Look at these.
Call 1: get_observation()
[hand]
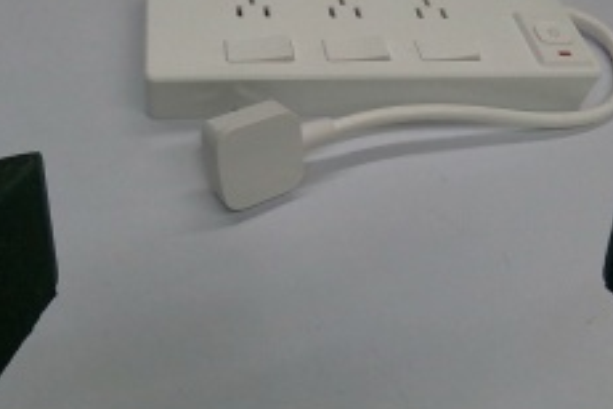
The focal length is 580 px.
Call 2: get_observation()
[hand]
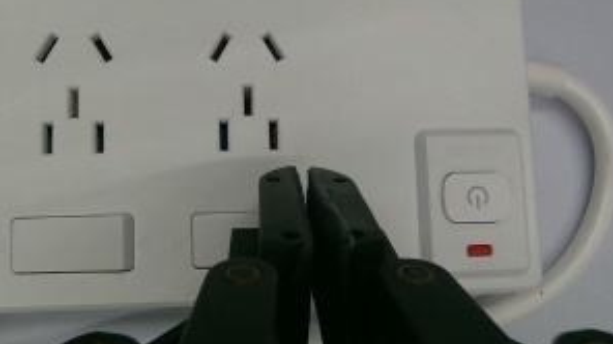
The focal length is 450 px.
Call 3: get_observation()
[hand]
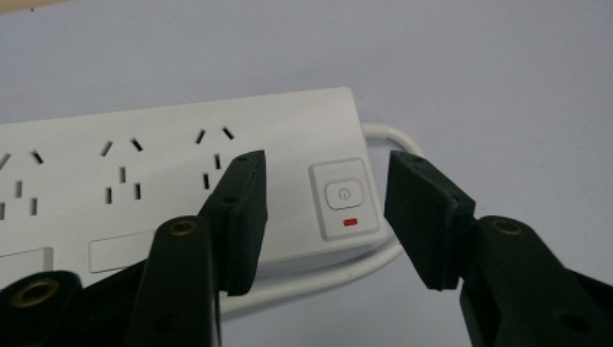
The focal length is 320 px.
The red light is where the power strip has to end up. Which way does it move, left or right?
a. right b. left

a

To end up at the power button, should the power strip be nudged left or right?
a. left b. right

b

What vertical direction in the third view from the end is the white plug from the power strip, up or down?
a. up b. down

b

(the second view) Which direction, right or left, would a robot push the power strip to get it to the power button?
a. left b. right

b

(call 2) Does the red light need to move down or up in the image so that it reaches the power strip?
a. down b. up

b

